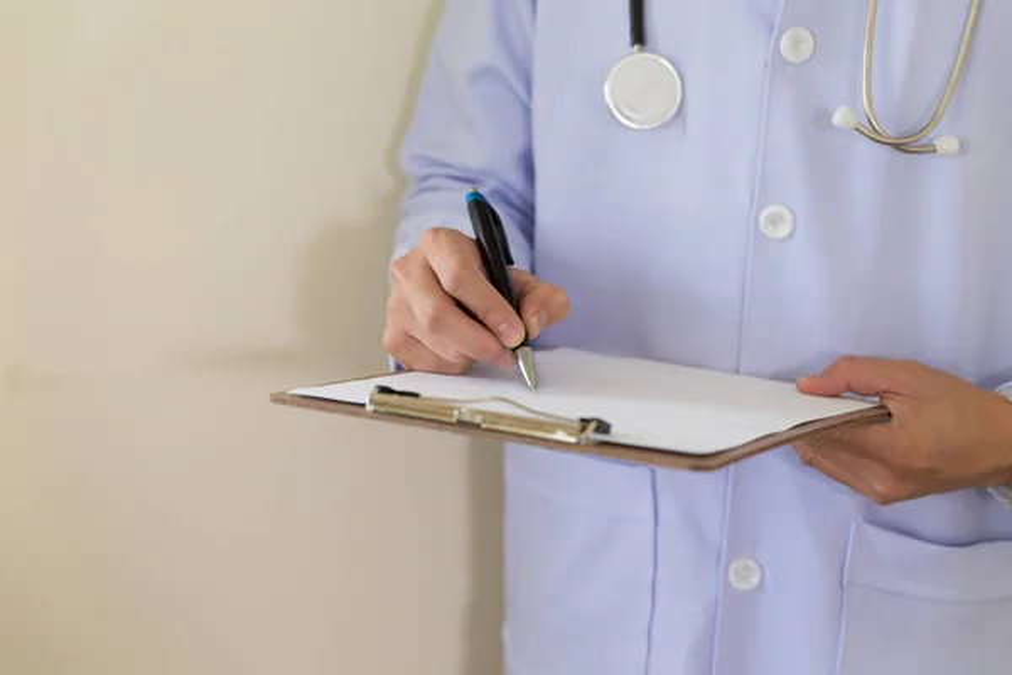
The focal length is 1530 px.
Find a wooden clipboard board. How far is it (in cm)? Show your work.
Position in the image: (569, 434)
Endpoints: (270, 399), (888, 419)
Size in pixels = √((888 − 270)² + (419 − 399)²) = 618 px
Real size ≈ 30.3 cm
Distance from the camera = focal length × real size ÷ size in pixels = 1530 × 30.3 ÷ 618 = 75.0 cm
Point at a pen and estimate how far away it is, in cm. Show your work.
Position in the image: (500, 270)
Endpoints: (474, 188), (535, 390)
Size in pixels = √((535 − 474)² + (390 − 188)²) = 211 px
Real size ≈ 12.9 cm
Distance from the camera = focal length × real size ÷ size in pixels = 1530 × 12.9 ÷ 211 = 93.5 cm
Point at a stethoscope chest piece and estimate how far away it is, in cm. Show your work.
Position in the image: (643, 90)
Endpoints: (606, 80), (680, 100)
Size in pixels = √((680 − 606)² + (100 − 80)²) = 77 px
Real size ≈ 5.0 cm
Distance from the camera = focal length × real size ÷ size in pixels = 1530 × 5.0 ÷ 77 = 99.4 cm
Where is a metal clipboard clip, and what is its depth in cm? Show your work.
Position in the image: (486, 417)
Endpoints: (370, 399), (609, 432)
Size in pixels = √((609 − 370)² + (432 − 399)²) = 241 px
Real size ≈ 12.2 cm
Distance from the camera = focal length × real size ÷ size in pixels = 1530 × 12.2 ÷ 241 = 77.5 cm
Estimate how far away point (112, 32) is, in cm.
99.3
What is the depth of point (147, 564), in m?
1.06
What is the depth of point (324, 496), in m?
1.14
